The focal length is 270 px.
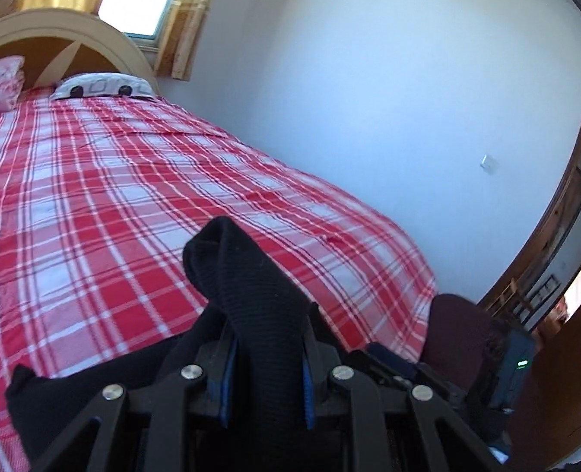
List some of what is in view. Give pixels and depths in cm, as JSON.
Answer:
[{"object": "white patterned pillow", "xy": [103, 86], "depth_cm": 93.6}]

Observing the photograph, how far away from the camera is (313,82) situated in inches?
63.02

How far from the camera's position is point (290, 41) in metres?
1.597

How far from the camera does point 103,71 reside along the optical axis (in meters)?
1.099

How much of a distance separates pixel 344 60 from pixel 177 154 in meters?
1.427

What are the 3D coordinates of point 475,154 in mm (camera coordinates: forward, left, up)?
(1179, -1053, 475)

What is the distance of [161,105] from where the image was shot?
111.3cm

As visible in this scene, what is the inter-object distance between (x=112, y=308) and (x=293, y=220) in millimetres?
352

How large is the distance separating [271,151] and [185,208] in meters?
1.583

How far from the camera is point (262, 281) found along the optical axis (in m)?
0.110

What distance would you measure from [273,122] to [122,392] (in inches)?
77.94

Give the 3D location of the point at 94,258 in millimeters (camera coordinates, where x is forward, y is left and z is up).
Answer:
(242, 224, -22)

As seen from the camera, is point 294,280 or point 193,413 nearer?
point 193,413

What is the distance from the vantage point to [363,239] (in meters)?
0.519

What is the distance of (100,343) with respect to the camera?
0.541 ft

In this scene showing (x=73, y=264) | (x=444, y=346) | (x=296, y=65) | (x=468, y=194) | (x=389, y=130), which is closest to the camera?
(x=73, y=264)

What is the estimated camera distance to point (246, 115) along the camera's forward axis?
193.4 cm

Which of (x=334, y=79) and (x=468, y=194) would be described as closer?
(x=468, y=194)
